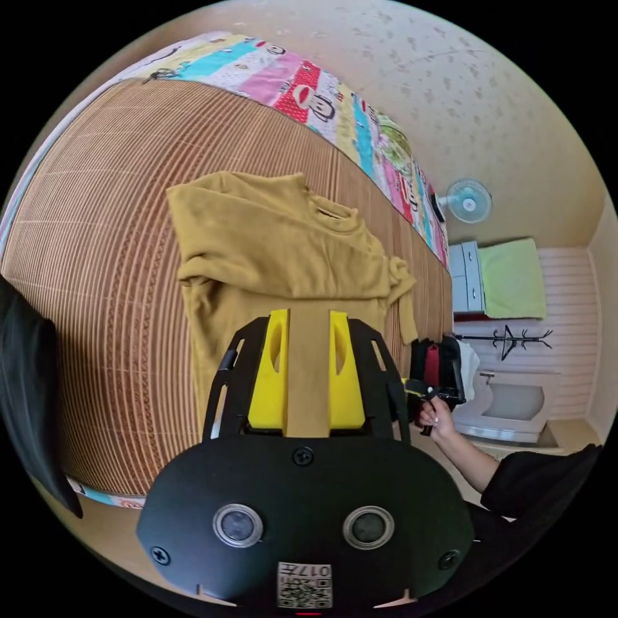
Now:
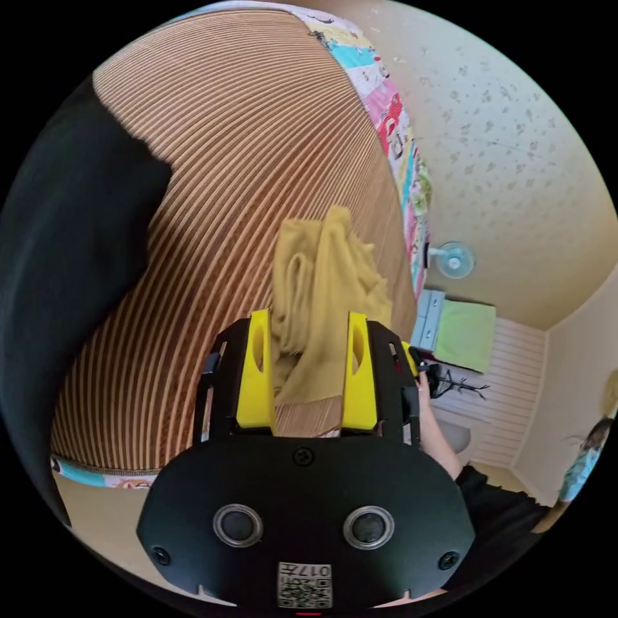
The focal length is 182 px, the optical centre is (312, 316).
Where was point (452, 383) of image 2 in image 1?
[513, 340]
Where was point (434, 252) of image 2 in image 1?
[444, 200]
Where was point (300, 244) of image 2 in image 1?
moved
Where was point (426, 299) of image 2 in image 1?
[459, 255]
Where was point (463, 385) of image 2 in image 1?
[526, 338]
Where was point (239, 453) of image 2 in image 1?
on the gripper
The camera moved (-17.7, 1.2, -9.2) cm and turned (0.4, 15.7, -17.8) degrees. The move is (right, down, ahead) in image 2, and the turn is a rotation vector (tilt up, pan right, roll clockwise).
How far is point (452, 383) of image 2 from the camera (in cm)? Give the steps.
Same point in image 1: (513, 340)
Lens distortion: too large to triangulate
Estimated depth ≈ 180.2 cm
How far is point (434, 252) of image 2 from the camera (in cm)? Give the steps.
Same point in image 1: (444, 200)
Lens distortion: too large to triangulate
Estimated depth ≈ 126.8 cm
